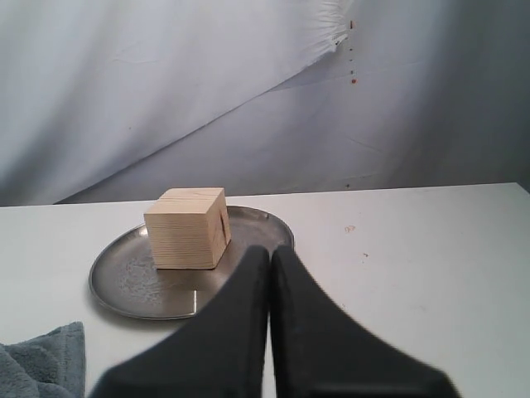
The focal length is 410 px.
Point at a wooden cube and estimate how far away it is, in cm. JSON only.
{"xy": [188, 228], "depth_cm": 49.1}
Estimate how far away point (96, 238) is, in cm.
62.4
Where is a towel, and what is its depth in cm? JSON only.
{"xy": [40, 364], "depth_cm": 32.8}
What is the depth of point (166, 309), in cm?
44.8
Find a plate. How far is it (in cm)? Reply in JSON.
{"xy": [124, 277], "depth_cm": 51.2}
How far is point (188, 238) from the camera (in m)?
0.497
